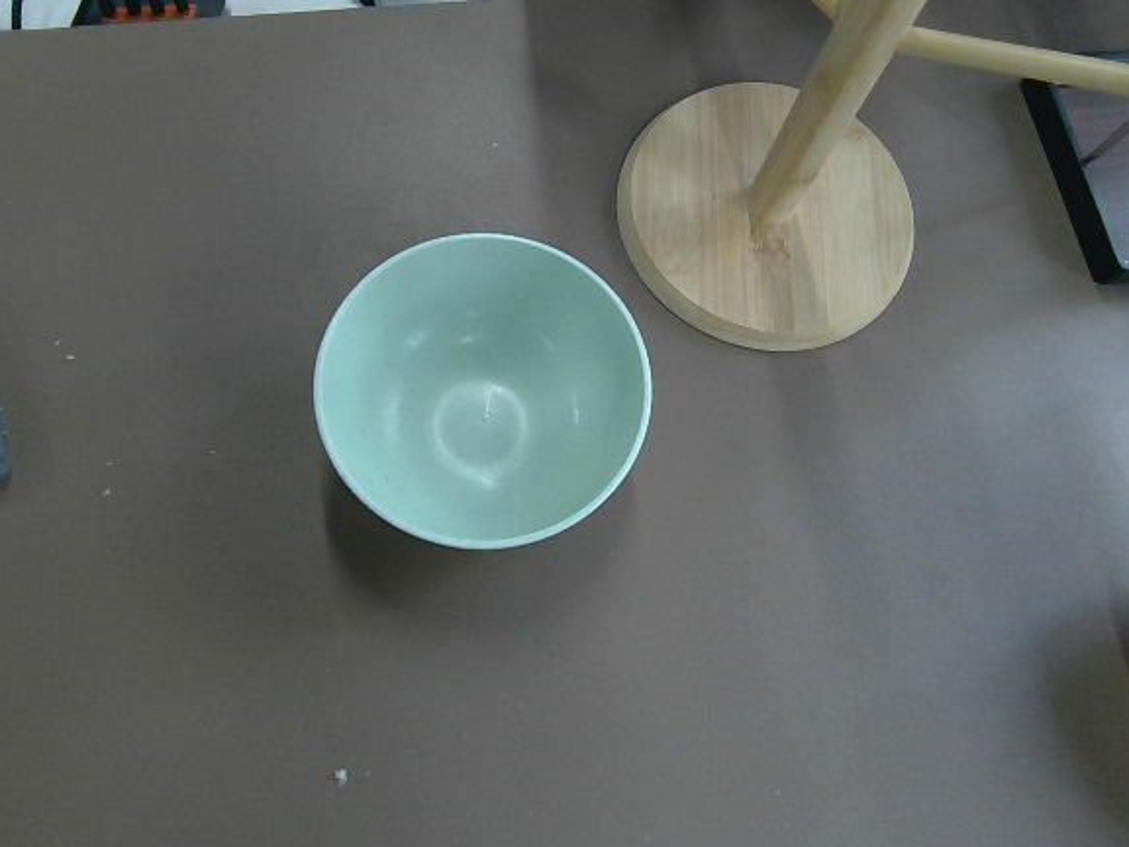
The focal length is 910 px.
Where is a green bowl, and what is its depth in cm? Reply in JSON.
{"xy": [483, 387], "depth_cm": 40.5}
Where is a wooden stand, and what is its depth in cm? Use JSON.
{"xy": [761, 204], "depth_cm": 43.5}
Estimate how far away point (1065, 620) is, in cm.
39.7
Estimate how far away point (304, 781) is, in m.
0.356
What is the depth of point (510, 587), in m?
0.388
